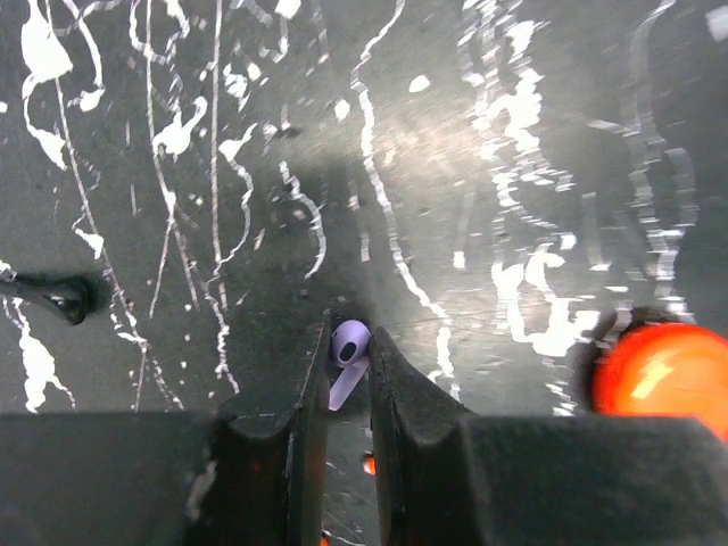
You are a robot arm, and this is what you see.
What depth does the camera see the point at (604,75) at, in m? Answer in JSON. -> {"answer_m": 0.147}
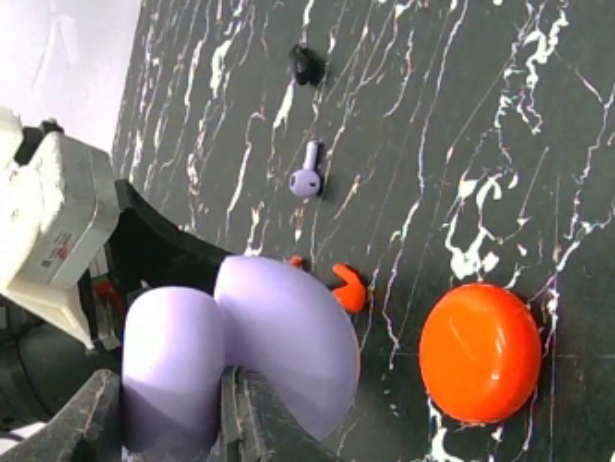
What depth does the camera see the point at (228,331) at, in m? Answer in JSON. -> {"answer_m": 0.147}
